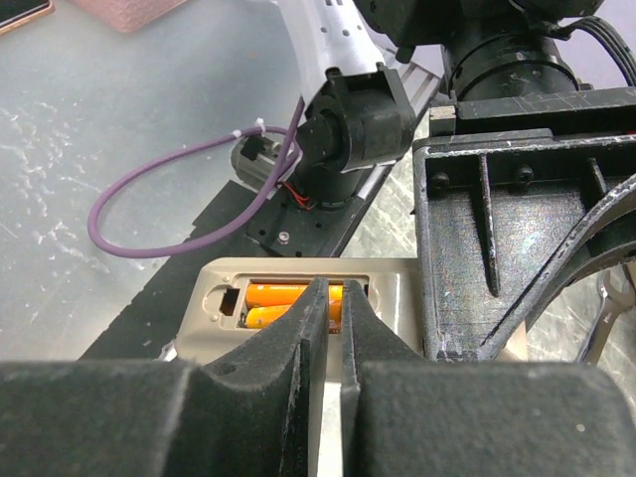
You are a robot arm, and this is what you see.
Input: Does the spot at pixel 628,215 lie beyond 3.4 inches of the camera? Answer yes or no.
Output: Yes.
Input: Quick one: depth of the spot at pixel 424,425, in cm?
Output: It's roughly 3.0 centimetres from the lens.
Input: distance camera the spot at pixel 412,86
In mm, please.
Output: It's roughly 605 millimetres from the lens.
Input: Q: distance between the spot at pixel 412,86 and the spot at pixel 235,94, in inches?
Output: Estimated: 10.1 inches.
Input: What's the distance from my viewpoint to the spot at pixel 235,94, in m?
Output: Depth: 0.510 metres.
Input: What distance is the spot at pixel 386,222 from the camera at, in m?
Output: Depth: 0.468 metres.
